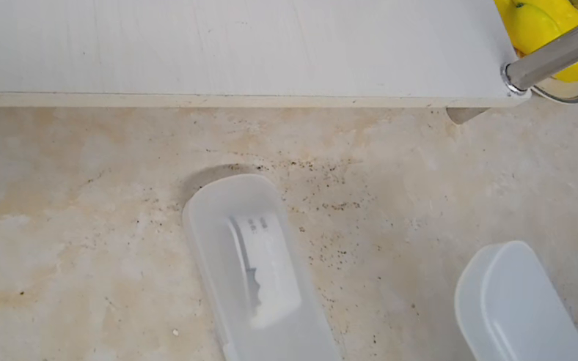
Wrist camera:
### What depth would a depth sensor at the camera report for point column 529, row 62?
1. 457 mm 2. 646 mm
1. 457 mm

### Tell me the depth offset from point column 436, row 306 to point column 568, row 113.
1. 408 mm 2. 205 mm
2. 205 mm

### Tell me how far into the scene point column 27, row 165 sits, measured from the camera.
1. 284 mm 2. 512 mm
1. 284 mm

